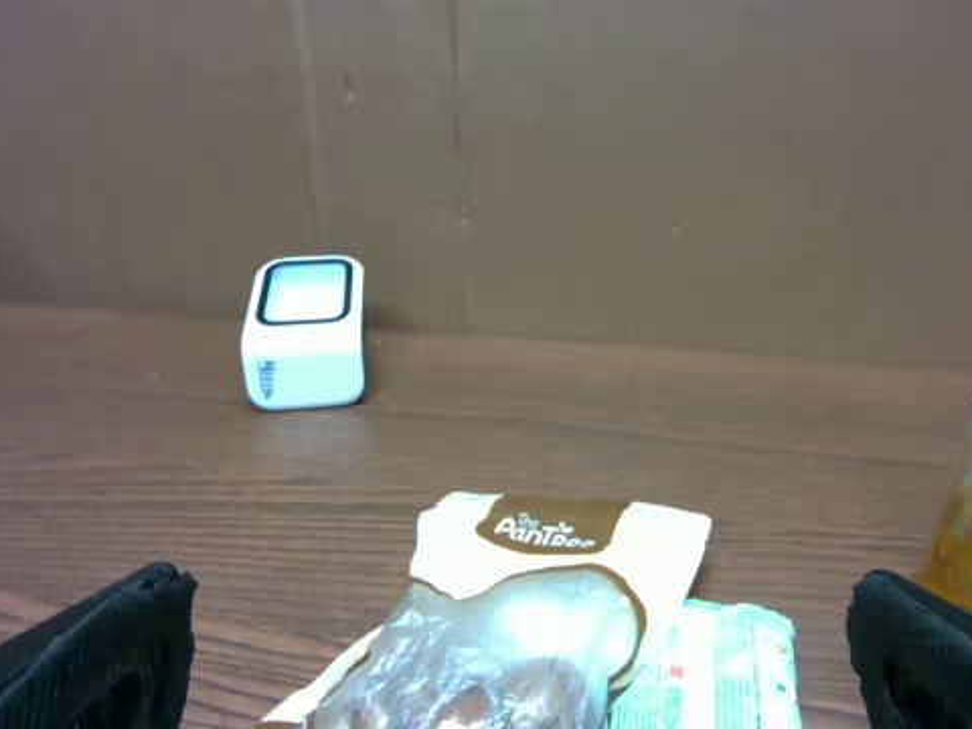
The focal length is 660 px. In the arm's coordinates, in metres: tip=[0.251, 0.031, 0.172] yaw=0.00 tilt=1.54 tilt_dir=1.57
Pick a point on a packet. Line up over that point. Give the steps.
Packet: at (531, 618)
Going straight down, the gripper lands: below the image
Gap right in the image ~ -0.002 m
Gap up in the image ~ 0.127 m
Image right, in the arm's axes = (cos(yaw), sin(yaw)) = (cos(0.00), sin(0.00)) = (1.000, 0.000)
Image up, in the arm's axes = (-sin(yaw), cos(yaw)) = (0.000, 1.000)
Move = gap right * image right + gap up * image up = -0.002 * (1.000, 0.000) + 0.127 * (0.000, 1.000) = (-0.002, 0.127) m
Target = tip + move = (0.251, 0.031) + (-0.002, 0.127) = (0.249, 0.158) m
Length of the move = sqrt((-0.002)**2 + 0.127**2) = 0.127 m
Lined up before the move (within 0.02 m)? 0.127 >= 0.02, so no
